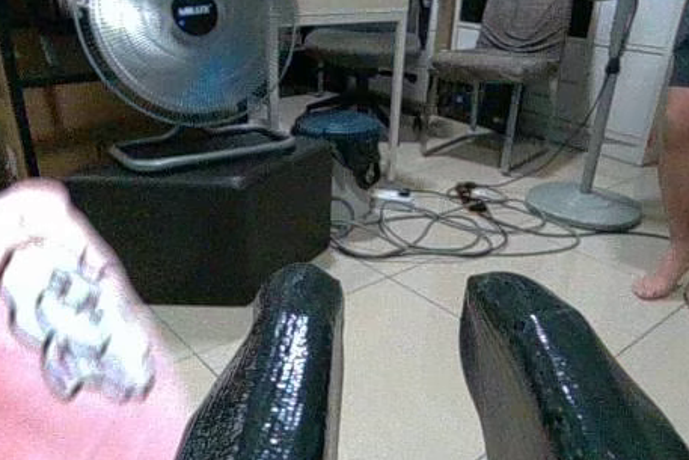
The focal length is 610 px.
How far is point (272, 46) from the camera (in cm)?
125.4
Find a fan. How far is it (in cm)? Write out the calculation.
Pixel: (186, 30)
Opposite edges: (85, 49), (295, 9)
Size in pixels = √((295 - 85)² + (49 - 9)²) = 214 px
Physical size ≈ 42.1 cm
Distance = focal length · physical size / size in pixels = 610 · 42.1 / 214 = 120.0 cm
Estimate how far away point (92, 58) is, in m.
1.132
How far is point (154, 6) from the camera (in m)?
1.164
